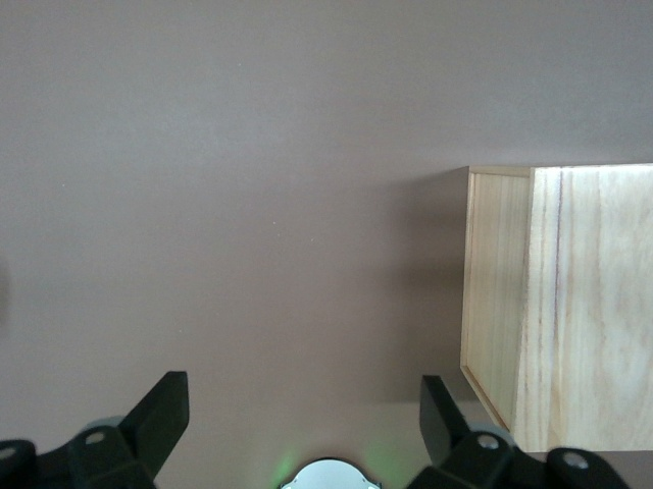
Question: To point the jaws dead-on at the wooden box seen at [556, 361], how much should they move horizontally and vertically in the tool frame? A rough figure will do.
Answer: 27 centimetres to the right, then 9 centimetres down

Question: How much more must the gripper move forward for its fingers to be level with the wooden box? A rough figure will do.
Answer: Around 28 centimetres

